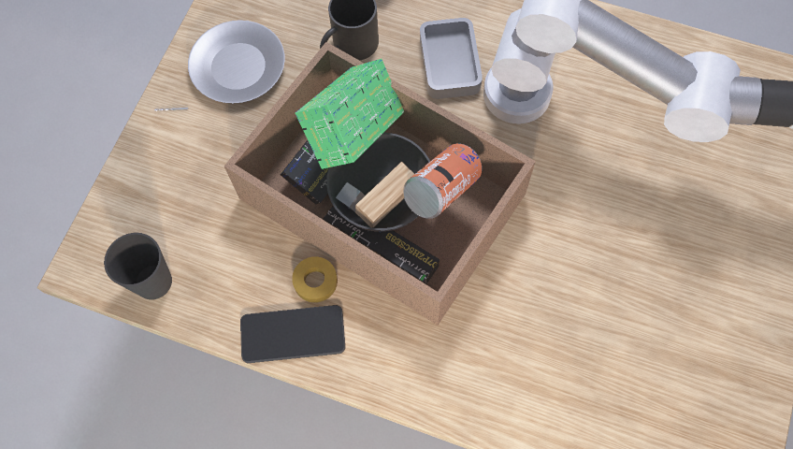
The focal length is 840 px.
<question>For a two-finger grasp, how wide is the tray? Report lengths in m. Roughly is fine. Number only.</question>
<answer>0.1</answer>
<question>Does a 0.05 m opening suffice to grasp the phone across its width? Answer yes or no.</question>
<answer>No.</answer>
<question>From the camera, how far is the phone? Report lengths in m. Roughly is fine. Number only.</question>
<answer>1.3</answer>
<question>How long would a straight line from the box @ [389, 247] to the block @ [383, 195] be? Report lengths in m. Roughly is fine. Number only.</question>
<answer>0.1</answer>
